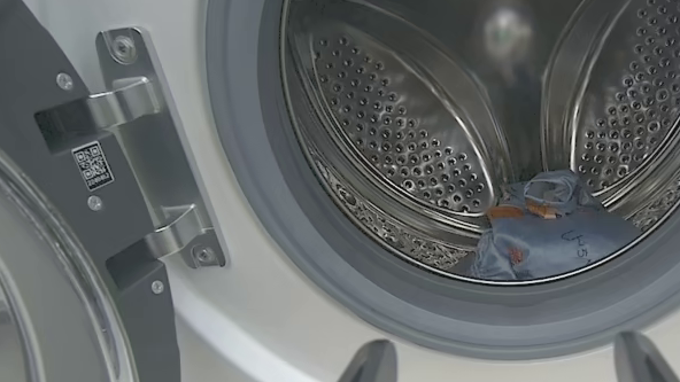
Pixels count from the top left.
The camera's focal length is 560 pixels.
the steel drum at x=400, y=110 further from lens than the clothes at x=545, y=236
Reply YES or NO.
YES
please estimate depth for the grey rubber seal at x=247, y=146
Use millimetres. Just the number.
354
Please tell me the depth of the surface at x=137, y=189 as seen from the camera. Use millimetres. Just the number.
338
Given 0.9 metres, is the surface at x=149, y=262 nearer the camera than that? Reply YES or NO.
YES
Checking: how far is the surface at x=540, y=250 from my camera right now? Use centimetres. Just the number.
45.8
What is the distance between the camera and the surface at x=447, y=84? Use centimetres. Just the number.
66.0
